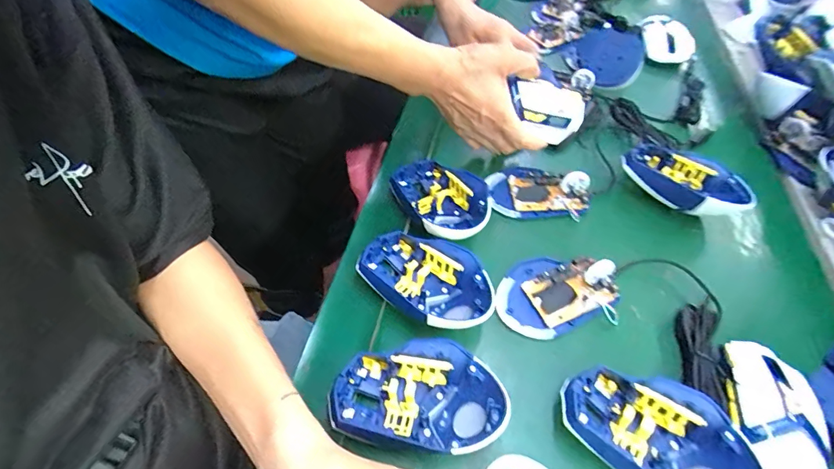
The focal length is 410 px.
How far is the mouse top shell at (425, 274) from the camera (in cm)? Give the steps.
Edges: (363, 250), (494, 310)
Actual span ≈ 12.4 cm
Apparent span = √((494 − 363)² + (310 − 250)²) = 144 px
Depth = focal length × actual span / apparent span = 410 × 12.4 / 144 = 35.3 cm
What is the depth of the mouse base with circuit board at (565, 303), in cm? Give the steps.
Edges: (495, 297), (619, 297)
Actual span ≈ 10.9 cm
Apparent span = 619 − 495 = 124 px
Depth = focal length × actual span / apparent span = 410 × 10.9 / 124 = 36.0 cm
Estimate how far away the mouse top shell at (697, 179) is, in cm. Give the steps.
Edges: (621, 156), (755, 206)
Actual span ≈ 15.1 cm
Apparent span = √((755 − 621)² + (206 − 156)²) = 143 px
Depth = focal length × actual span / apparent span = 410 × 15.1 / 143 = 43.3 cm
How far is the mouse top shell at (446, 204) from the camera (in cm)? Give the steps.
Edges: (391, 191), (488, 192)
Actual span ≈ 9.7 cm
Apparent span = √((488 − 391)² + (192 − 191)²) = 97 px
Depth = focal length × actual span / apparent span = 410 × 9.7 / 97 = 41.0 cm
